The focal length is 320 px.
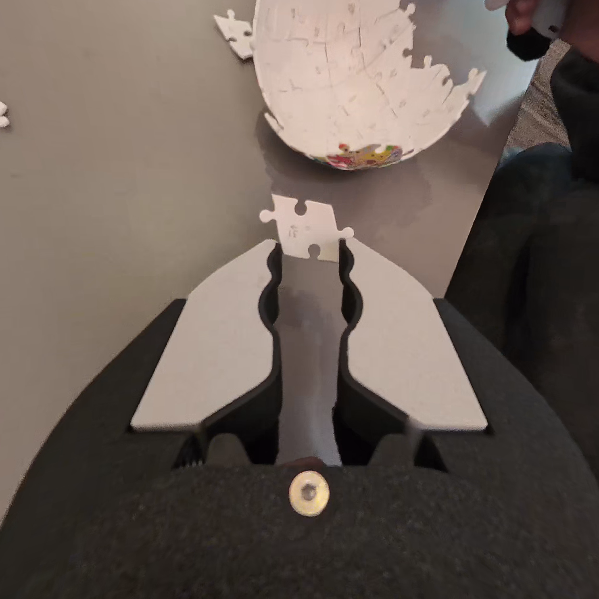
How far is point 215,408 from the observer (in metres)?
0.068

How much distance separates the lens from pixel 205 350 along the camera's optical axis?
80mm

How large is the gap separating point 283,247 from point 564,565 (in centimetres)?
12.3

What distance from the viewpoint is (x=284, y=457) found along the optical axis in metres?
0.171

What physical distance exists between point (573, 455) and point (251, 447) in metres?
0.137

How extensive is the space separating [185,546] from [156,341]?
46 mm

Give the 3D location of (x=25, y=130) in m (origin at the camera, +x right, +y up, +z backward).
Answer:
(-0.147, 0.093, -0.174)

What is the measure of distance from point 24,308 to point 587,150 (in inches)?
17.69

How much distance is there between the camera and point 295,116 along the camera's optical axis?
7.52 inches

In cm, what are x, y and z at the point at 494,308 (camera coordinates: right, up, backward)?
(15.9, -0.6, -25.9)

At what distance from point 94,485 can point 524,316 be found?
0.876 feet

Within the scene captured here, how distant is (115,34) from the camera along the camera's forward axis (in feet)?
0.657

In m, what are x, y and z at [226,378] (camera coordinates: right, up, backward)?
(-0.016, -0.017, -0.074)

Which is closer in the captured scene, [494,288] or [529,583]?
[529,583]

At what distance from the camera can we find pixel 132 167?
18.4 centimetres

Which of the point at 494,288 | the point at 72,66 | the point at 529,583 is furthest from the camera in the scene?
the point at 494,288

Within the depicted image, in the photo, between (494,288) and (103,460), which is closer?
(103,460)

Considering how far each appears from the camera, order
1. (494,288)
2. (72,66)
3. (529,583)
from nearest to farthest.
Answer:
1. (529,583)
2. (72,66)
3. (494,288)

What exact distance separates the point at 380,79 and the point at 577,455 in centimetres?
22.9

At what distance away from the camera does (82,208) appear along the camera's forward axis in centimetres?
17.3

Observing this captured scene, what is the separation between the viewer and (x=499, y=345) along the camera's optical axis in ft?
0.823

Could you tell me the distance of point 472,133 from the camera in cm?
26.3
